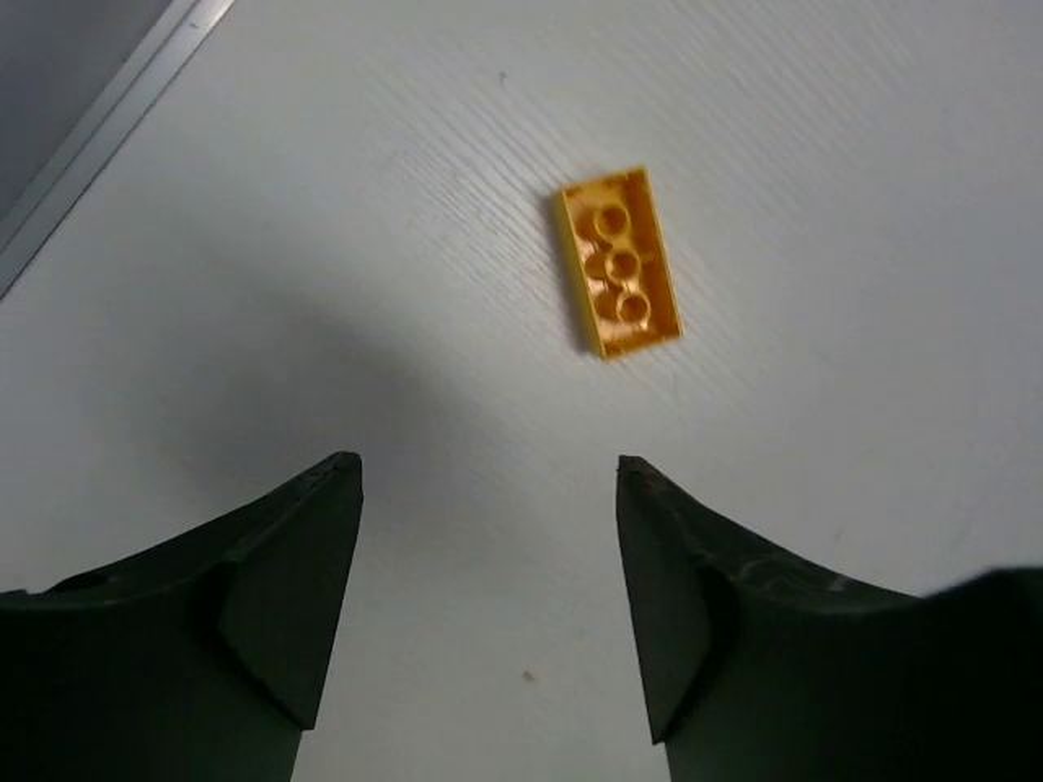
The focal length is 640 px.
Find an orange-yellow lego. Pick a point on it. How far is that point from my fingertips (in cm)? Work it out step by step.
Where the fingertips would meet: at (486, 469), depth ≈ 14.9 cm
Orange-yellow lego: at (607, 215), depth ≈ 23.5 cm
Ahead = object depth − fingertip depth = 23.5 − 14.9 = 8.6 cm
Right of the fingertips ≈ 4.1 cm
Down from the fingertips ≈ -8.3 cm
Straight-line distance = √(ahead² + right² + down²) = √(8.6² + 4.1² + (-8.3)²) = 12.6 cm
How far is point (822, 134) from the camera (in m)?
0.252
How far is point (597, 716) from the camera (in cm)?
28.9
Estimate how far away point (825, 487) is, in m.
0.283
